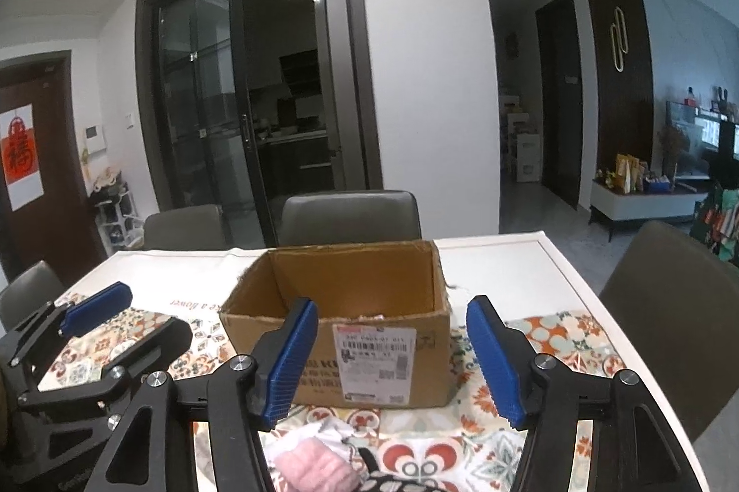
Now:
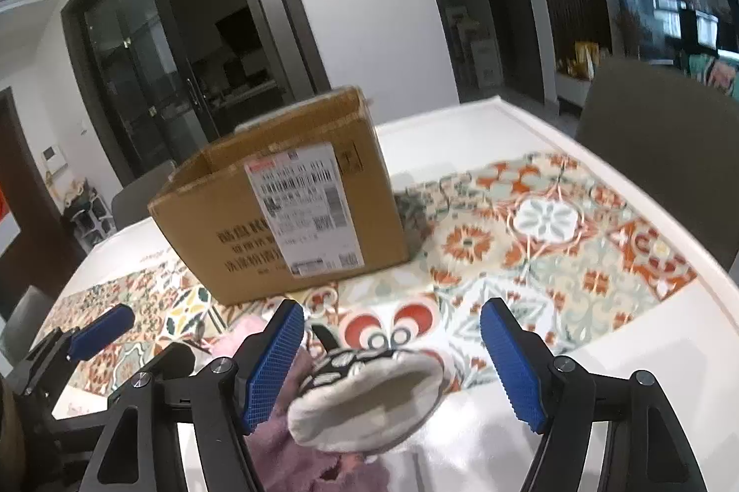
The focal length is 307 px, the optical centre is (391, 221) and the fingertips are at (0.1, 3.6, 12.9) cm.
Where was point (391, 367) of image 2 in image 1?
out of view
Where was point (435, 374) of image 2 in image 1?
out of view
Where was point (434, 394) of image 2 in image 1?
out of view
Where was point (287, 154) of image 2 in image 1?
[375, 327]
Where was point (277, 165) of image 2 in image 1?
[363, 332]
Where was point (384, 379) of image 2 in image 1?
out of view
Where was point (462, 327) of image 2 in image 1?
[478, 469]
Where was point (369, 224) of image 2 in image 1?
[424, 381]
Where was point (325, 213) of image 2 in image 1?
[391, 369]
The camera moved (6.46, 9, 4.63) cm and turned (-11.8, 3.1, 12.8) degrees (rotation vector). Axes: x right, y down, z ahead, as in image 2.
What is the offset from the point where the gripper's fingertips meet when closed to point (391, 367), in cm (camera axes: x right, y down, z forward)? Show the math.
In image 1: out of view, so can't triangulate
Depth by eye: about 15.5 cm
Right of the camera: about 0.0 cm
Down from the camera: about 8.0 cm
Offset = (right, down, depth) - fingertips = (0.0, 8.0, 15.5) - (0.1, 3.6, 12.9) = (-0.1, 4.4, 2.6) cm
Is that point where the fingertips would close? no
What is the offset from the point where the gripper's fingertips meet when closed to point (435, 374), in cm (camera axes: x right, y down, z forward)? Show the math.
In image 1: out of view, so can't triangulate
Depth by eye: about 17.6 cm
Right of the camera: about 2.8 cm
Down from the camera: about 9.7 cm
Offset = (right, down, depth) - fingertips = (2.8, 9.7, 17.6) - (0.1, 3.6, 12.9) = (2.7, 6.1, 4.7) cm
Is that point where the fingertips would close? no
